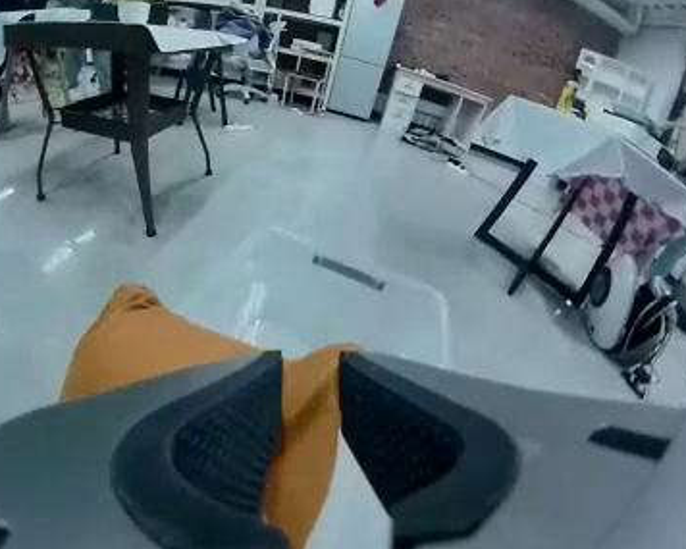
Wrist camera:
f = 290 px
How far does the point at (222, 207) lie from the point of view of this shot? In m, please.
1.12

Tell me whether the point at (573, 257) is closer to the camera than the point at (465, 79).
yep

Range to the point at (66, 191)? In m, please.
0.86

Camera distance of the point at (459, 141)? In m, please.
3.41

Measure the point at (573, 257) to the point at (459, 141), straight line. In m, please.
2.23

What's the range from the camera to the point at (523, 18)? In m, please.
2.69

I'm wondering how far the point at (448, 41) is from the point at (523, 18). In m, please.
1.18

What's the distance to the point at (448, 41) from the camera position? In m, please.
2.97

